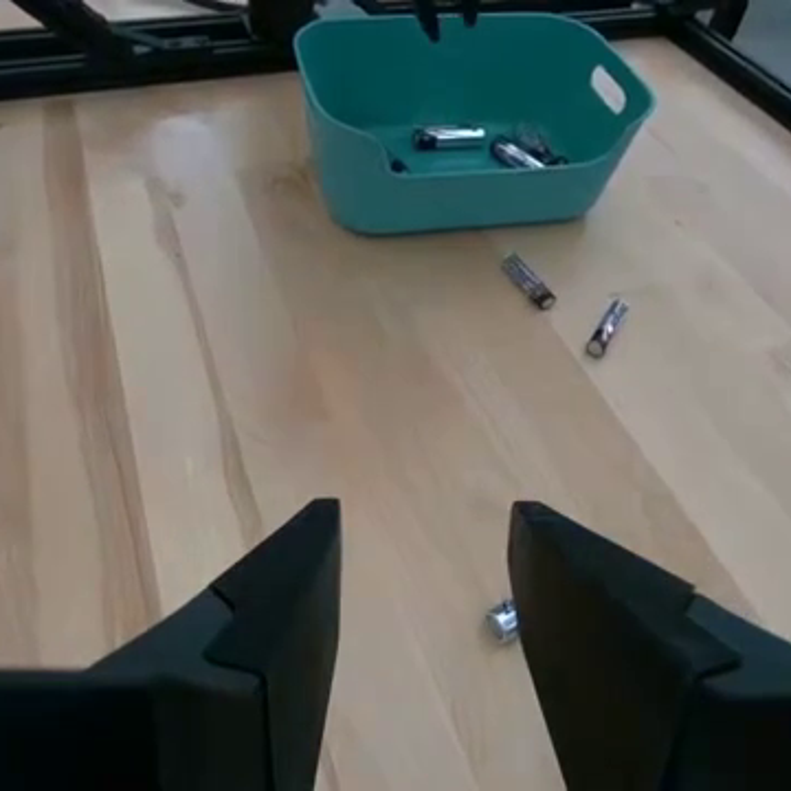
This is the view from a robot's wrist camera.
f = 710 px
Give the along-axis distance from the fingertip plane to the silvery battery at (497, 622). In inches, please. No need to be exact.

approximately 5 in

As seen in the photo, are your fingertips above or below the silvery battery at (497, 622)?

above

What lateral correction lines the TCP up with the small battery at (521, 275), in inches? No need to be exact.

right 3 in

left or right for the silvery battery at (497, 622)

right

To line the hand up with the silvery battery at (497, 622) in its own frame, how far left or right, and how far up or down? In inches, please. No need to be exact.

right 2 in and down 5 in

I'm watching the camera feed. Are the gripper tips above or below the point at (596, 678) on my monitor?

above

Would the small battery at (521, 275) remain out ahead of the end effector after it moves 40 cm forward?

no

